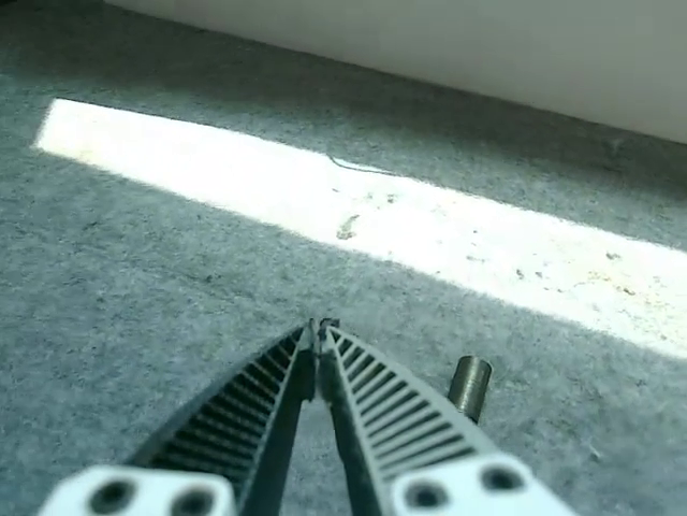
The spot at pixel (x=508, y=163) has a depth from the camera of 0.396 m.
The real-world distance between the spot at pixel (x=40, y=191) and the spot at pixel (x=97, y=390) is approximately 0.160 m.
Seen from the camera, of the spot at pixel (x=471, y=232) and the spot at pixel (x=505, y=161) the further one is the spot at pixel (x=505, y=161).
